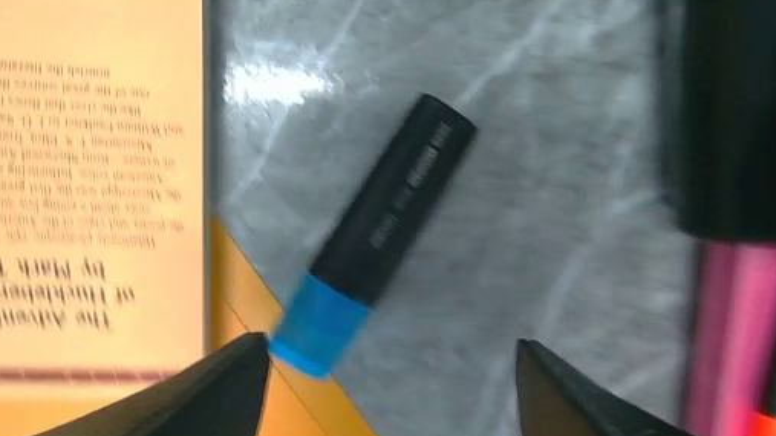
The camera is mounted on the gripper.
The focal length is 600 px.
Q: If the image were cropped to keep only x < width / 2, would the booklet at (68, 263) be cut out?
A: no
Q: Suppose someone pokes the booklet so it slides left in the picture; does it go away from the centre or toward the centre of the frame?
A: away from the centre
